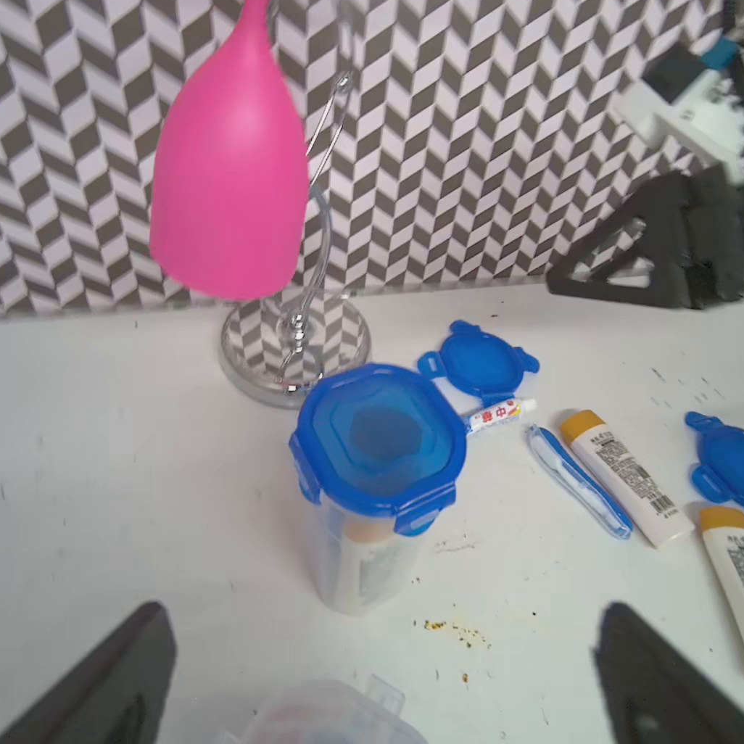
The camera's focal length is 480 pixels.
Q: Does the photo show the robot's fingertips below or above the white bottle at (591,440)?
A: below
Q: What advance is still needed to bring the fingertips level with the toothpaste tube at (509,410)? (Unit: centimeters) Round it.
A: about 31 cm
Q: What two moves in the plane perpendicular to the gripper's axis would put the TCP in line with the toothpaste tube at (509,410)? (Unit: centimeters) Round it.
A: right: 13 cm; down: 17 cm
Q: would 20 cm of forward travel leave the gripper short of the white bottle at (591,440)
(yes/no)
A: yes
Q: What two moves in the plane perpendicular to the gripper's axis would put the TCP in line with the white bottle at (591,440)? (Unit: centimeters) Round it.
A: right: 20 cm; down: 17 cm
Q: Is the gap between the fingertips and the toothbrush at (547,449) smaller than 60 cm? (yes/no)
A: yes
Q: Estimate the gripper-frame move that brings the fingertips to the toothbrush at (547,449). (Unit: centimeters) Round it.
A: right: 16 cm; down: 18 cm; forward: 27 cm
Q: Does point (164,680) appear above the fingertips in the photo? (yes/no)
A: no
